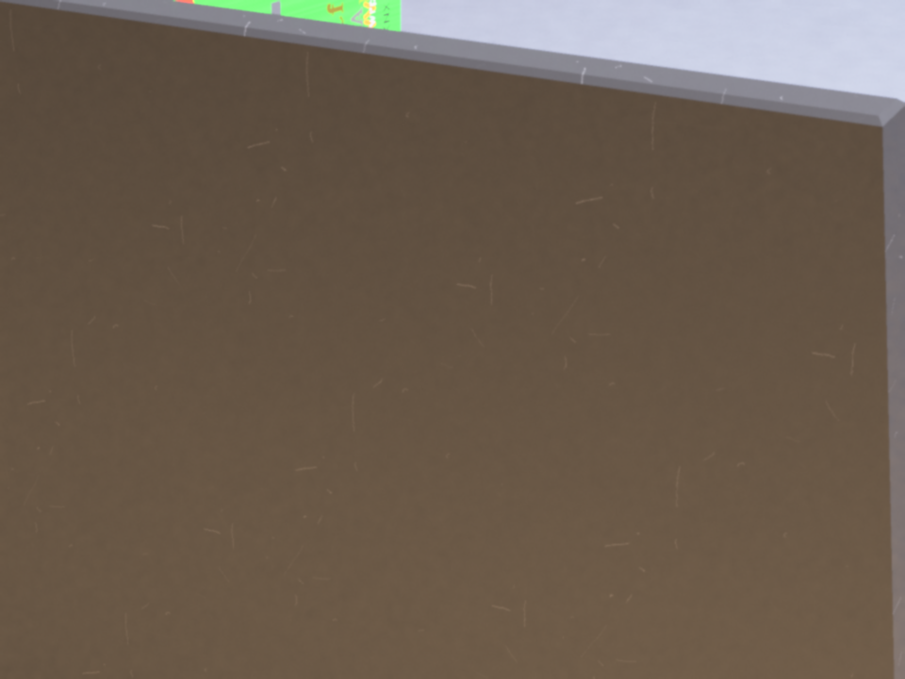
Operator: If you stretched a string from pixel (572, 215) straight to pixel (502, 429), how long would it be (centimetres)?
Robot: Somewhere around 4.2 cm.
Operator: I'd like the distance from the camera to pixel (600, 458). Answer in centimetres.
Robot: Its depth is about 38.2 cm.
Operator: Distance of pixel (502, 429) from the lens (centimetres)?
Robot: I'd estimate 39.0 cm.
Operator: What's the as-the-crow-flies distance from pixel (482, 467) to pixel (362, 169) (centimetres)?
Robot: Close to 5.1 cm.
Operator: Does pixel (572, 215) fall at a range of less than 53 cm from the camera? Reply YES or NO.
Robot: YES
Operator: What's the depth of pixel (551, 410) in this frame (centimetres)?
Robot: Looks like 38.3 cm.
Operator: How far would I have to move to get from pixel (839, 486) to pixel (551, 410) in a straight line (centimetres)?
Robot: It comes to 4.7 cm.
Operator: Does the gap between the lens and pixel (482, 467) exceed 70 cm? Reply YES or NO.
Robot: NO
